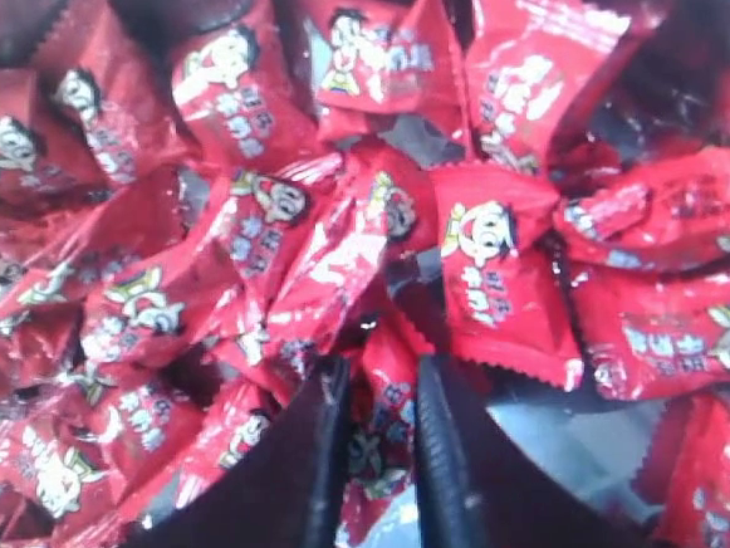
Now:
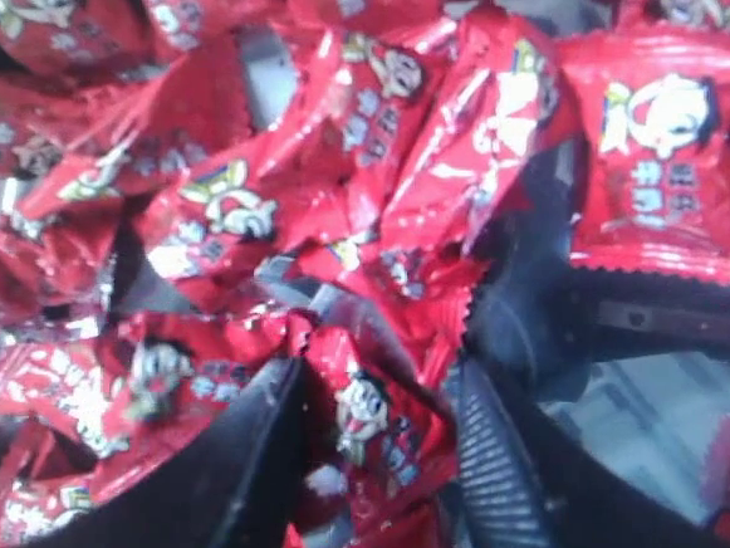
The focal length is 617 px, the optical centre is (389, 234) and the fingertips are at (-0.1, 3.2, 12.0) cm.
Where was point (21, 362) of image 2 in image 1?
[2, 438]
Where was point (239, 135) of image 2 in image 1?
[172, 247]
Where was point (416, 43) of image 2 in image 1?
[308, 175]
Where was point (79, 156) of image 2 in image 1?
[40, 268]
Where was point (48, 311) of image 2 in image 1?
[19, 392]
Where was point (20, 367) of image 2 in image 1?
[1, 442]
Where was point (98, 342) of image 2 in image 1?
[56, 417]
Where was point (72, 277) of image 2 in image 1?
[35, 366]
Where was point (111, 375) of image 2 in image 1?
[65, 445]
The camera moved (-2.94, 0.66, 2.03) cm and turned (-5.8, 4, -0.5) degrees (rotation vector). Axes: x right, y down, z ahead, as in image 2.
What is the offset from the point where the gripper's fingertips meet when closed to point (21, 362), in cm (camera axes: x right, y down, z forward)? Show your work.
Same point in image 1: (2, 438)
Lens distortion: small
With the camera's turn undone = (2, 438) rotated by (5.8, -4, 0.5) degrees = (-50, 375)
Shift in x = -50 - 21 = -71 px
Pixels from centre = -50 - 389 = -439 px
Depth = (focal length * move right - pixels from centre * move ahead) / shift = (617 * (-2.94) - (-439) * 2.03) / (-71) = (-1813.98 - (-891.17)) / (-71) = -922.81 / (-71) = 13.0 cm
Right of the camera = (x - centre x) * depth / focal length = (21 - 389) * 13.0 / 617 = -7.8 cm
Down from the camera = (y - centre y) * depth / focal length = (362 - 234) * 13.0 / 617 = 2.7 cm
From the fingertips = (right, down, depth) - fingertips = (-7.8, 2.7, 13.0) - (-0.1, 3.2, 12.0) = (-7.7, -0.5, 1.0) cm
Is that point where the fingertips would close? no
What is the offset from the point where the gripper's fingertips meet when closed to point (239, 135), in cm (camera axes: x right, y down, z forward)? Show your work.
Same point in image 1: (172, 247)
Lens distortion: small
With the camera's turn undone = (172, 247) rotated by (5.8, -4, 0.5) degrees = (122, 182)
Shift in x = 122 - 239 = -117 px
Pixels from centre = 122 - 389 = -267 px
Depth = (focal length * move right - pixels from centre * move ahead) / shift = (617 * (-2.94) - (-267) * 2.03) / (-117) = (-1813.98 - (-542.01)) / (-117) = -1271.97 / (-117) = 10.9 cm
Right of the camera = (x - centre x) * depth / focal length = (239 - 389) * 10.9 / 617 = -2.6 cm
Down from the camera = (y - centre y) * depth / focal length = (135 - 234) * 10.9 / 617 = -1.7 cm
From the fingertips = (right, down, depth) - fingertips = (-2.6, -1.7, 10.9) - (-0.1, 3.2, 12.0) = (-2.5, -4.9, -1.1) cm
Is that point where the fingertips would close? no
